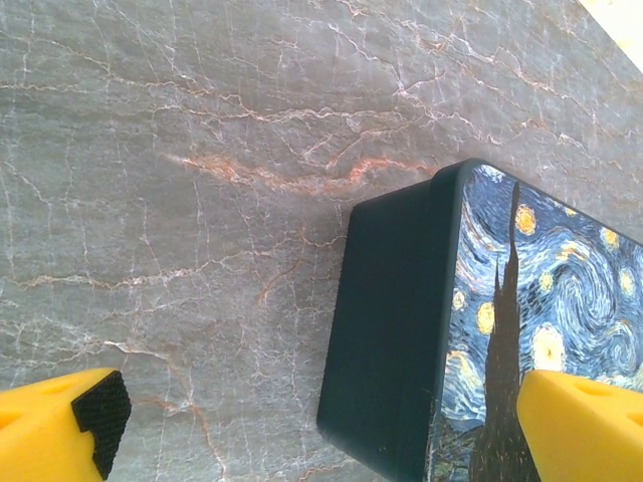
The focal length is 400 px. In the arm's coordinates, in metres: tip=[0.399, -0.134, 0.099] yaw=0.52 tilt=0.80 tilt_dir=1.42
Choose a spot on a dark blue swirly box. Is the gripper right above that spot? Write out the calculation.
Dark blue swirly box: pixel (478, 281)
Spot straight below the gripper: (212, 350)
Gap right in the image: about 0.074 m
Gap up in the image: about 0.027 m
Image right, in the arm's axes = (cos(yaw), sin(yaw)) = (cos(0.52), sin(0.52)) = (0.868, 0.497)
Image up, in the arm's axes = (-sin(yaw), cos(yaw)) = (-0.497, 0.868)
Move = gap right * image right + gap up * image up = 0.074 * (0.868, 0.497) + 0.027 * (-0.497, 0.868) = (0.051, 0.060) m
Goal = tip + move = (0.399, -0.134) + (0.051, 0.060) = (0.450, -0.074) m
Distance to move = sqrt(0.051^2 + 0.060^2) = 0.079 m
Lined up (within 0.02 m)? 0.079 >= 0.02, so no
